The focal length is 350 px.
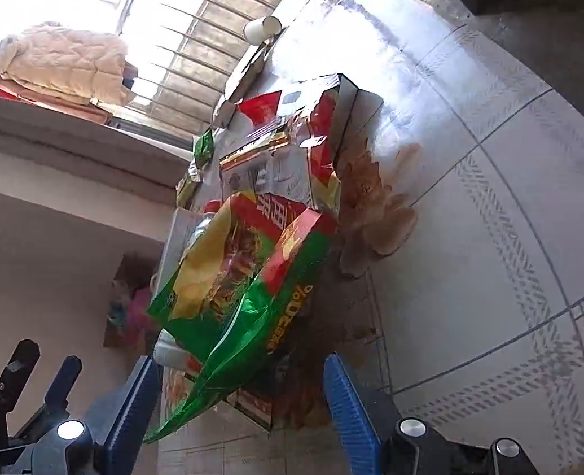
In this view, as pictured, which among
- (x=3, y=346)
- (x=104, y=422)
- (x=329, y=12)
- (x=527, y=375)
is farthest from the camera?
(x=3, y=346)

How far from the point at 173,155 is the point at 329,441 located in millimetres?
1369

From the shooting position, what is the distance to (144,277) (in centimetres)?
153.4

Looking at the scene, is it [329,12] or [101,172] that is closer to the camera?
[329,12]

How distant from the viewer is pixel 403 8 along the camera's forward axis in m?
0.248

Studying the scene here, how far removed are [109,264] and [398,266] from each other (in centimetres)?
156.0

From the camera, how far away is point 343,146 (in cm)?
26.8

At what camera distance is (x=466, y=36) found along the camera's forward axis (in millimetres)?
182

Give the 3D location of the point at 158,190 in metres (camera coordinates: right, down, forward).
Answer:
(-0.601, -0.227, 1.492)

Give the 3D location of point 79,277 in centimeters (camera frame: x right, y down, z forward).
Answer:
(-106.5, 18.0, 150.5)

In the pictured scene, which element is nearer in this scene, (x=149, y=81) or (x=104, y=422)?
(x=104, y=422)

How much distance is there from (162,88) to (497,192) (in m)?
2.576

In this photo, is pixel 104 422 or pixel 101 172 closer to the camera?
pixel 104 422

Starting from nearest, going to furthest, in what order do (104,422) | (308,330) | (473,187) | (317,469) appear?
(104,422) → (473,187) → (317,469) → (308,330)

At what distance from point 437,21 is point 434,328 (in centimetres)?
21.7

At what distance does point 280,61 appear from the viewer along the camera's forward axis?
1.558 ft

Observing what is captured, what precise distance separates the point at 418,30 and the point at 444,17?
2.5cm

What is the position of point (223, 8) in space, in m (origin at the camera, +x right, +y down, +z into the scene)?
(-0.363, -1.469, 1.828)

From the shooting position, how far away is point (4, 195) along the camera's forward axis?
3.342ft

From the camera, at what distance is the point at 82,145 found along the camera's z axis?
4.077ft

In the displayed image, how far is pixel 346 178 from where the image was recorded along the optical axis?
0.253 metres

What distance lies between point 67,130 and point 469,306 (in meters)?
1.494

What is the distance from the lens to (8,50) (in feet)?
4.170
